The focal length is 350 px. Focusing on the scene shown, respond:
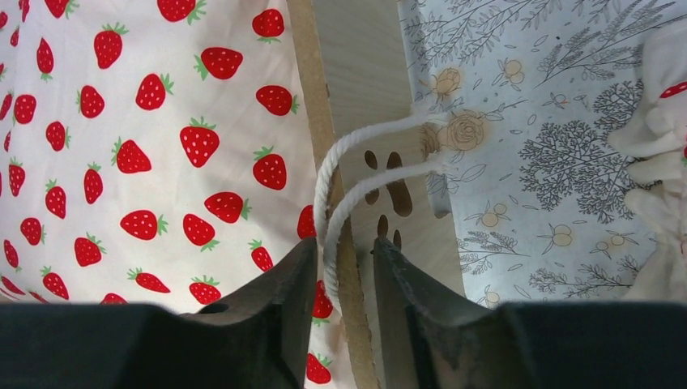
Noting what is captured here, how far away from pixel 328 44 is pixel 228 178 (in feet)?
0.23

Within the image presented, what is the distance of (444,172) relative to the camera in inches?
10.60

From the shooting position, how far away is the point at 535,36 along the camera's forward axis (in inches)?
8.91

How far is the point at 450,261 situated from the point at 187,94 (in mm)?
194

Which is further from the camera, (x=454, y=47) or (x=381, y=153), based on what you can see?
(x=454, y=47)

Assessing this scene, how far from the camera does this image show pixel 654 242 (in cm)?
21.0

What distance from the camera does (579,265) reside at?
0.761 feet

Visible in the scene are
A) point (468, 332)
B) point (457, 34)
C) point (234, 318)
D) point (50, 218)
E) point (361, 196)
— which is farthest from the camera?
point (457, 34)

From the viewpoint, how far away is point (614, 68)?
0.21 metres

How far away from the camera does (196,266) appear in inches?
6.93

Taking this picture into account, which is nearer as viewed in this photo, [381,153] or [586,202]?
[381,153]

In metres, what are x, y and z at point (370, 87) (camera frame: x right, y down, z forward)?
(0.011, -0.052, 0.166)

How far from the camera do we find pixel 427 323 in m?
0.05

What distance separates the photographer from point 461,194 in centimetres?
26.6

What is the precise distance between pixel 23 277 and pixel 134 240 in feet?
0.30

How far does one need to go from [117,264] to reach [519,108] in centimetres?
26.1

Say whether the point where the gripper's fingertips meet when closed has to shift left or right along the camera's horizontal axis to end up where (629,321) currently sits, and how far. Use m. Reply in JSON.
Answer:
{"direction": "right", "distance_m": 0.027}

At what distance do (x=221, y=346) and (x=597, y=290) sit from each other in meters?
0.26

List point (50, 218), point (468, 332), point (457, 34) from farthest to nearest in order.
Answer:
point (457, 34), point (50, 218), point (468, 332)

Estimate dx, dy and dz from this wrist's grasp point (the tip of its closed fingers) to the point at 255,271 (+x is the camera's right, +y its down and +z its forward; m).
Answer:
(-0.044, 0.018, 0.023)

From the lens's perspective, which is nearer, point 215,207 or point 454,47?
point 215,207

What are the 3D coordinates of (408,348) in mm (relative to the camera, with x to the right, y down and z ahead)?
(11, 27, 63)

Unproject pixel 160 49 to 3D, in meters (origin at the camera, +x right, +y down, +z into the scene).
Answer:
(-0.080, -0.064, 0.149)

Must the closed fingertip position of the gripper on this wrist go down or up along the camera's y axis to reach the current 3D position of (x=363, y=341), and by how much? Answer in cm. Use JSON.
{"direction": "down", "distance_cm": 4.2}

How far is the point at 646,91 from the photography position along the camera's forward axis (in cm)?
18.3

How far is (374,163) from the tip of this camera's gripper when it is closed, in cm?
3.8

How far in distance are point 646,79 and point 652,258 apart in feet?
0.35
